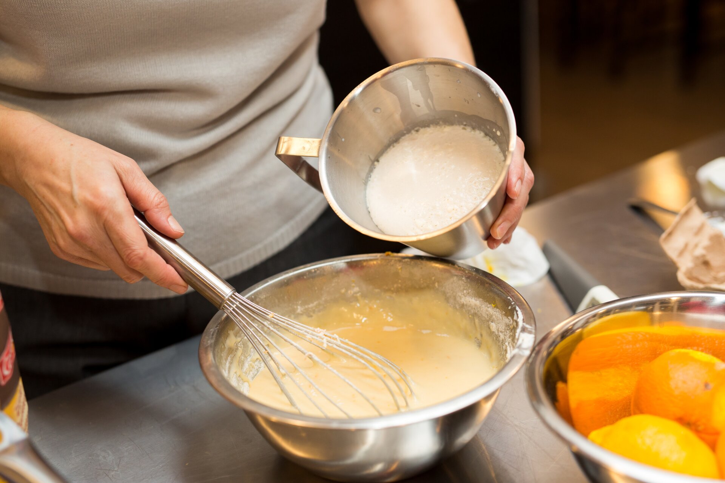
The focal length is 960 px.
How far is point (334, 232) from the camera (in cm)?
107.6
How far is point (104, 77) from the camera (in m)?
0.854
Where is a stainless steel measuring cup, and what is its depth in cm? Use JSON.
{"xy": [386, 125], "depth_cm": 82.1}
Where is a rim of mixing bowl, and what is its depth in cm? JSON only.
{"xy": [390, 418], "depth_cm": 61.9}
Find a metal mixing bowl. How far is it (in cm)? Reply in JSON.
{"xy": [393, 431], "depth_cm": 62.5}
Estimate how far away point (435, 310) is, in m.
0.826
